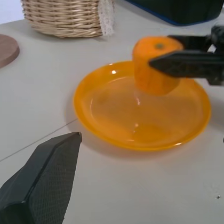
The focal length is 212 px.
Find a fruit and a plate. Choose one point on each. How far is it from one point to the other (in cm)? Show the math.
Fruit: at (149, 79), depth ≈ 23.9 cm
Plate: at (97, 103), depth ≈ 29.7 cm
Gap in the image plane ≈ 7.2 cm
Depth gap = 29.7 - 23.9 = 5.8 cm
Distance = √(gap in the image plane² + depth gap²) = √(7.2² + 5.8²) = 9.2 cm
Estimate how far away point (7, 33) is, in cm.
45.2
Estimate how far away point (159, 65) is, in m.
0.216
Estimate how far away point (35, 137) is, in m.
0.255
